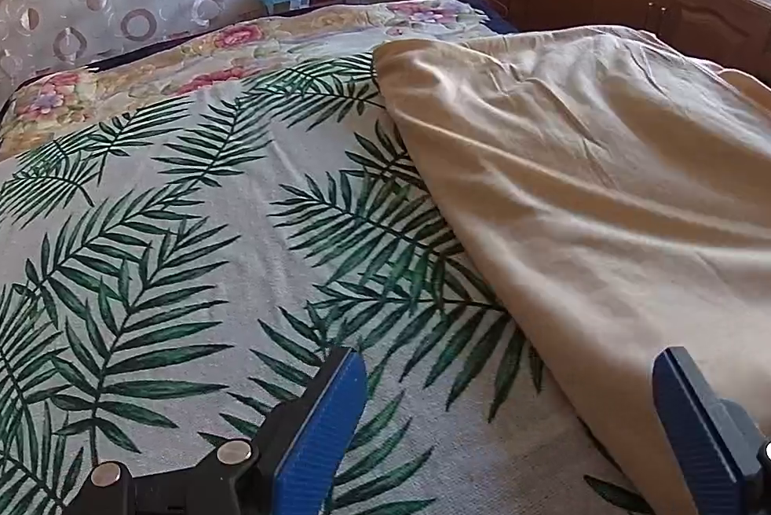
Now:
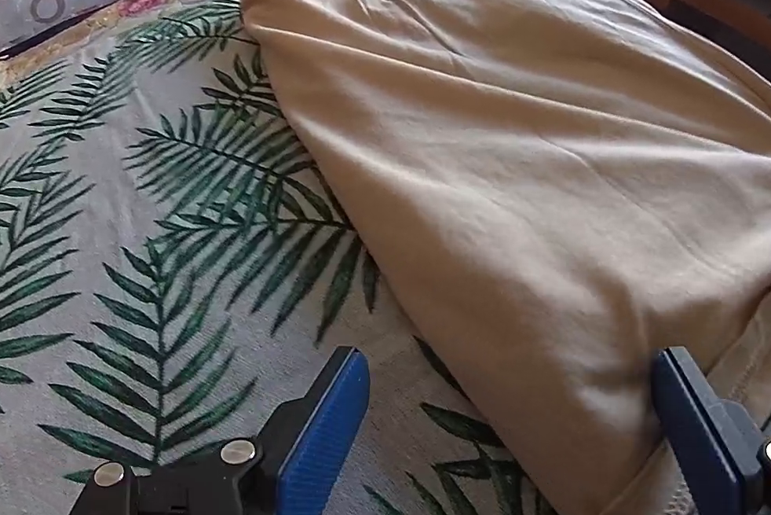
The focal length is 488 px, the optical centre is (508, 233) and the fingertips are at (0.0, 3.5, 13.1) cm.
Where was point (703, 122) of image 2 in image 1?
out of view
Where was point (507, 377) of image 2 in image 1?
[642, 446]
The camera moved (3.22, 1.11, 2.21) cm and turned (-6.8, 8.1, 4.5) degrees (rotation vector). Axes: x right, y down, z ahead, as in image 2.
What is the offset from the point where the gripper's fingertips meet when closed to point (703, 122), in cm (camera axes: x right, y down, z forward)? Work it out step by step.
In image 1: out of view, so can't triangulate
Depth by eye: about 22.2 cm
Right of the camera: about 9.6 cm
Down from the camera: about -5.5 cm
From the fingertips = (right, down, depth) - fingertips = (9.6, -5.5, 22.2) - (0.0, 3.5, 13.1) = (9.6, -9.0, 9.1) cm
Is that point where the fingertips would close? no
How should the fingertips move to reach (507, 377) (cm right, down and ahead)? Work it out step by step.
In image 1: (642, 446)
Lens distortion: too large to triangulate
Depth by eye: about 11.7 cm
Right of the camera = (x - centre x) * depth / focal length = (507 - 508) * 11.7 / 488 = 0.0 cm
Down from the camera = (y - centre y) * depth / focal length = (377 - 233) * 11.7 / 488 = 3.5 cm
From the fingertips = (right, down, depth) - fingertips = (0.0, 3.5, 11.7) - (0.0, 3.5, 13.1) = (0.0, 0.0, -1.4) cm
Is that point where the fingertips would close? yes
